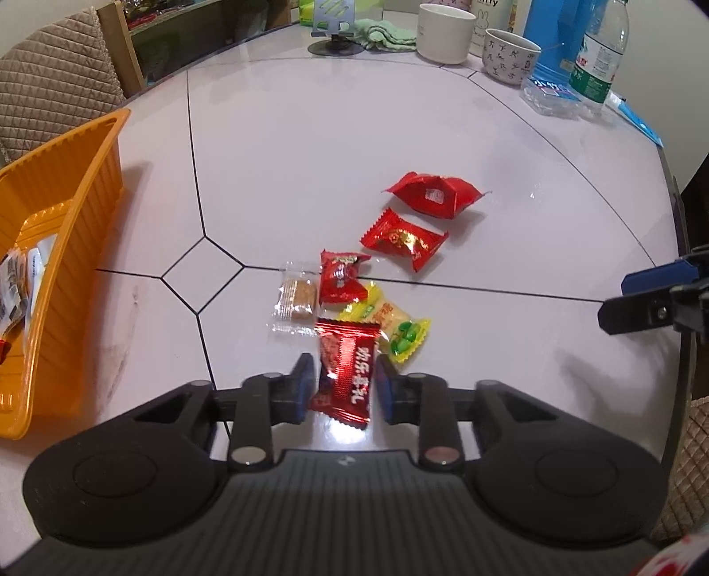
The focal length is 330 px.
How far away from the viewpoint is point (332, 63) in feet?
1.269

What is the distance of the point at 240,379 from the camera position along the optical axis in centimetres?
17.2

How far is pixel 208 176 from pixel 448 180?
7.70 inches

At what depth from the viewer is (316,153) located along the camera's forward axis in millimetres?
273

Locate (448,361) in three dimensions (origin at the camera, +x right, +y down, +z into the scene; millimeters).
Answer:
(58, 46, 179)

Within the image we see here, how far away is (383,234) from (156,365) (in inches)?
6.52

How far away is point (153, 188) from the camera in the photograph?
25.4 cm

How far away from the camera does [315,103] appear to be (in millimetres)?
322

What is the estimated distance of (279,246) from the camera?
8.64 inches

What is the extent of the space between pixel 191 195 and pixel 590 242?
1.126ft

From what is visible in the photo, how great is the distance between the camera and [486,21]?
0.372 metres

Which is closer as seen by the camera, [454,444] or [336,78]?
[454,444]

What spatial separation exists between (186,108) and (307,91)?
0.151 meters

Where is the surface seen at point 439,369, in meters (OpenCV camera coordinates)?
(0.052, 0.050, 0.177)

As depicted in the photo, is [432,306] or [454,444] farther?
[432,306]

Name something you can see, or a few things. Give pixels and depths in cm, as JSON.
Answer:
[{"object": "white glossy tabletop", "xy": [399, 132], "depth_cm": 29.3}, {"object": "tan biscuit", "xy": [296, 297], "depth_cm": 18.1}, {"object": "flat red-and-gold sachet", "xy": [403, 239], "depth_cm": 19.9}, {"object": "ribbed orange plastic basket", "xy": [66, 247], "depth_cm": 14.8}, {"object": "small bright-red candy wrapper", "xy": [338, 277], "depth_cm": 18.3}, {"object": "puffed red pillow bag", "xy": [436, 192], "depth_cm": 21.4}]

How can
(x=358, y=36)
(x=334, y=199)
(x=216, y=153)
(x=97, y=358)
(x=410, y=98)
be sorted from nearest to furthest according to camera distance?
(x=97, y=358)
(x=334, y=199)
(x=216, y=153)
(x=410, y=98)
(x=358, y=36)

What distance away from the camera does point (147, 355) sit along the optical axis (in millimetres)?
176
